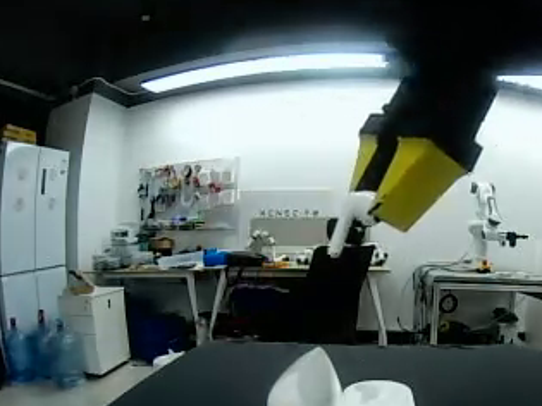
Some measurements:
The real-world distance between the spot at pixel (281, 35) and the spot at pixel (319, 36) is approximately 0.33 m.
The spot at pixel (153, 289) and the spot at pixel (470, 184) are 2.99 m apart.
Looking through the camera, the spot at pixel (276, 355) is about 0.59 m away.
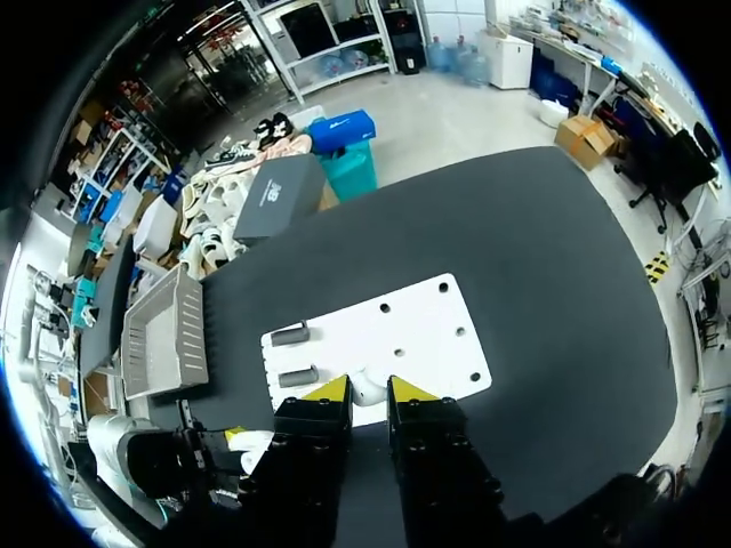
The real-world distance between the spot at pixel (375, 111) and the spot at pixel (295, 248) is approximately 2.01 m.
The spot at pixel (380, 129) and the spot at pixel (432, 95) are 0.74 m apart.
Looking through the camera, the spot at pixel (295, 248) is about 0.40 m away.
